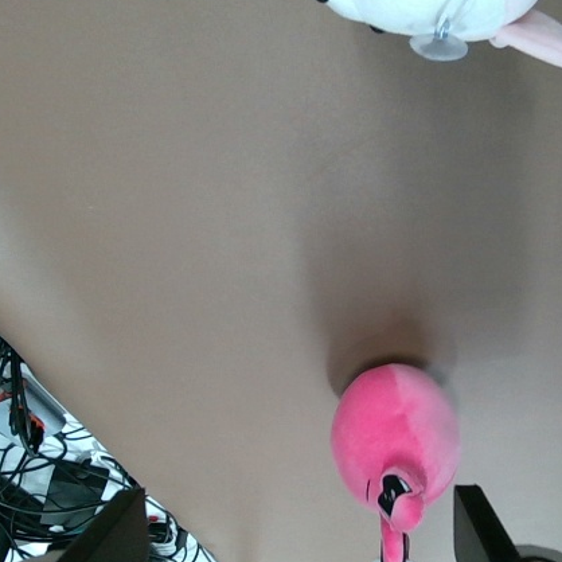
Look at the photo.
If you stood opposite the camera facing the lens, which side is the puppy plush near 440,7 on, left or right?
=> Left.
To centre the puppy plush near 440,7 in a zoomed-in view, which direction should the image itself be dragged, left or right?
=> Left.
Would `dist(the toy near 395,438) < dist(the puppy plush near 440,7)` evaluate to true, with dist measured from the camera?
=> No.
Would the toy near 395,438 need a longer hook than the puppy plush near 440,7 to pull it in to the camera?
=> Yes.
